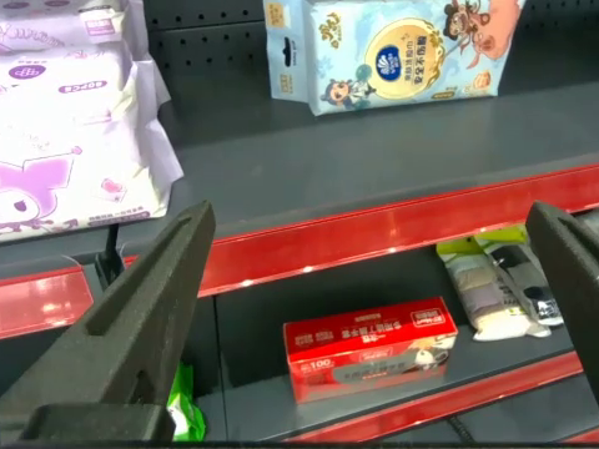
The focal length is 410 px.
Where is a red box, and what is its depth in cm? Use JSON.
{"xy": [368, 347], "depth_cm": 55.1}
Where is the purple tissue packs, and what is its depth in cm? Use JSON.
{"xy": [31, 137], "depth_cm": 24.2}
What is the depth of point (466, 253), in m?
0.789
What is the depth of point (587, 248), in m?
0.103
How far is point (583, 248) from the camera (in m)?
0.103
